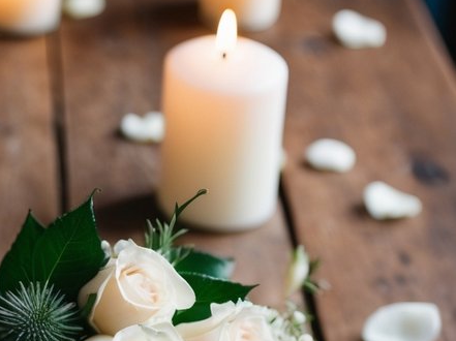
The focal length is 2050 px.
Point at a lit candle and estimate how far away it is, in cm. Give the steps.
Pixel: (223, 129)
Opposite edges: (221, 229), (226, 11)
Span in the image = √((226 - 221)² + (229 - 11)²) = 218 px
Real span ≈ 14.6 cm
Distance from the camera = focal length · real span / span in the image = 2050 · 14.6 / 218 = 137.3 cm
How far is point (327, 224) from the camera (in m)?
1.42
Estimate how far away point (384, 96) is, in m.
1.60
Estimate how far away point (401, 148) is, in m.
1.52
